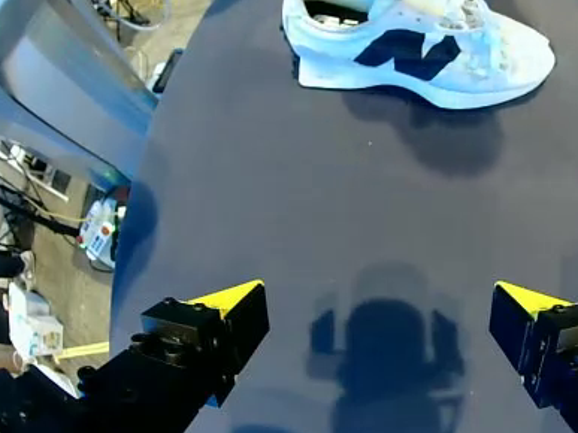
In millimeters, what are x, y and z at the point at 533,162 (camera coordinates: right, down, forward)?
(237, -49, 236)

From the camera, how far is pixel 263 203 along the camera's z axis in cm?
31.8

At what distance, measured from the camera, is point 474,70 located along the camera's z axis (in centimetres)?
23.1

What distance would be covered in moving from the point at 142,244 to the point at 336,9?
1.141 feet

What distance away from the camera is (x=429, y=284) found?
251 mm

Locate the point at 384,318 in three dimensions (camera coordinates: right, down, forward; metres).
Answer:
(0.079, 0.092, 0.257)

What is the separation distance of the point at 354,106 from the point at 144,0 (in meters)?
2.72

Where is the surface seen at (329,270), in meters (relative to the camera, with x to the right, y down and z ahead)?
(0.035, 0.050, 0.282)

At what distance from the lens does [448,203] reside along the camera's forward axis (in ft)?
0.85

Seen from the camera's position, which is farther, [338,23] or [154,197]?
[154,197]

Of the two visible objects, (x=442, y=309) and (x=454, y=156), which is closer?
(x=442, y=309)

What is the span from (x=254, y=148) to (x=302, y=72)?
9.9 centimetres

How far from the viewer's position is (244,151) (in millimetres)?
340

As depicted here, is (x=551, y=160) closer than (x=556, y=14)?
Yes

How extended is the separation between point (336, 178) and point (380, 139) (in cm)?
5.8

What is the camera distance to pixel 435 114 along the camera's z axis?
0.28 meters

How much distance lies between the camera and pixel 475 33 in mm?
204

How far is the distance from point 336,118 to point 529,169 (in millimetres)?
207

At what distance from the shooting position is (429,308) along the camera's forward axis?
24.6 centimetres

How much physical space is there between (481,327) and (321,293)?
14.7cm

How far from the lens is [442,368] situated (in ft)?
0.76
